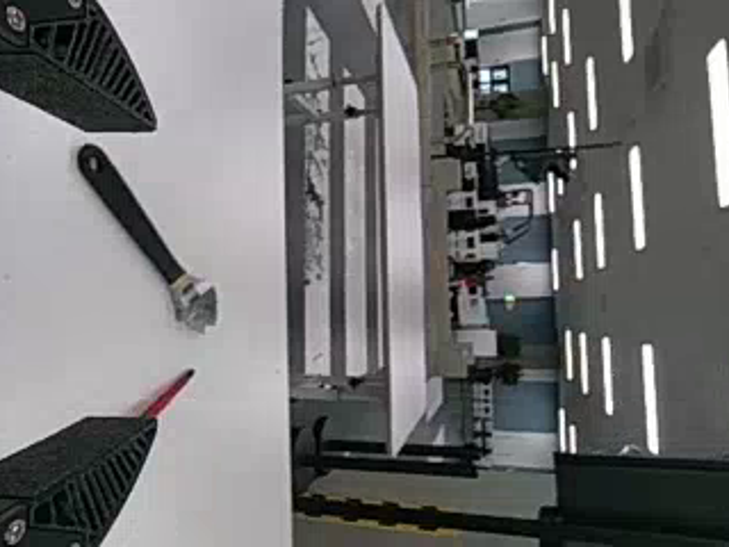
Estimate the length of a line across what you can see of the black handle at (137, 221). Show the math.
Physical size: about 12.5 cm
Edge pixels: (83, 149), (178, 277)
Apparent size = sqrt((178 - 83)^2 + (277 - 149)^2) = 159 px
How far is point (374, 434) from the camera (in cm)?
389.0
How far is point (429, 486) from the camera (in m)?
2.521
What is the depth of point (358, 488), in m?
2.478
